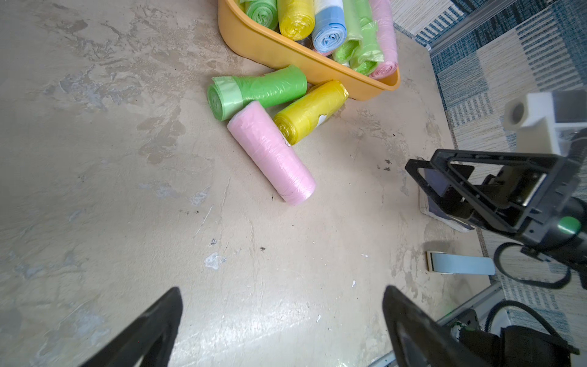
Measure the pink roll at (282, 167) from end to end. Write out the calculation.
Actual size ~ 13.0 cm
Opposite edges: (240, 111), (306, 199)
Size in the image = sqrt((306 - 240)**2 + (199 - 111)**2) = 110 px
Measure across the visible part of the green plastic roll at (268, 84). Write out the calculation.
Actual size ~ 14.6 cm
Opposite edges: (208, 102), (304, 74)
Size in the image = sqrt((304 - 208)**2 + (102 - 74)**2) = 100 px
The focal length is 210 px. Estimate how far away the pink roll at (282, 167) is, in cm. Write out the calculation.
Distance = focal length * actual size / size in the image = 210 * 13.0 / 110 = 24.8 cm
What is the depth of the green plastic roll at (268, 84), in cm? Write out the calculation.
Distance = focal length * actual size / size in the image = 210 * 14.6 / 100 = 30.7 cm
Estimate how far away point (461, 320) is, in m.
0.432
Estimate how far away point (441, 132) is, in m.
0.609
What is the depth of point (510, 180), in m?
0.209
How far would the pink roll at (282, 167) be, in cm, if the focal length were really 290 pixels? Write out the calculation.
Distance = focal length * actual size / size in the image = 290 * 13.0 / 110 = 34.3 cm
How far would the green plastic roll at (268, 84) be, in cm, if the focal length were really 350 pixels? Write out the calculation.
Distance = focal length * actual size / size in the image = 350 * 14.6 / 100 = 51.1 cm
